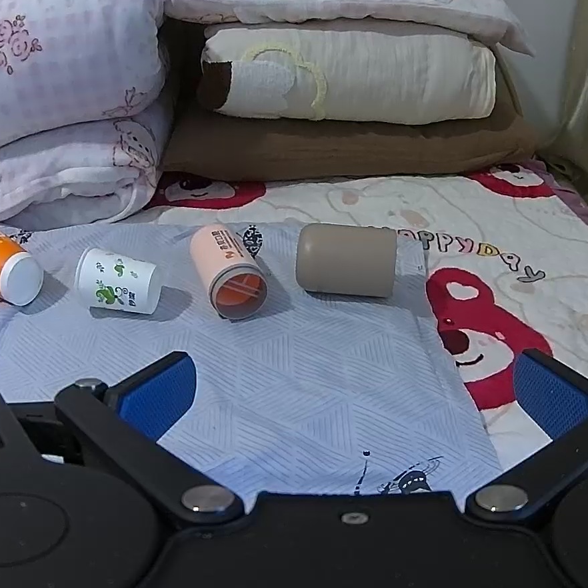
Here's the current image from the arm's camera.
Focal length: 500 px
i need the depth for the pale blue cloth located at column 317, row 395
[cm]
Around 44.1 centimeters.
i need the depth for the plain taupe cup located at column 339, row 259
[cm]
Around 53.0 centimeters.
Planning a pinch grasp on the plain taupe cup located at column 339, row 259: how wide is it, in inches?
Around 3.0 inches.
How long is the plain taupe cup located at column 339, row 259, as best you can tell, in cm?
Around 10.7 centimeters.
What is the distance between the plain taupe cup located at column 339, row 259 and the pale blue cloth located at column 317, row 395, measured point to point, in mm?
Around 152 millimeters.
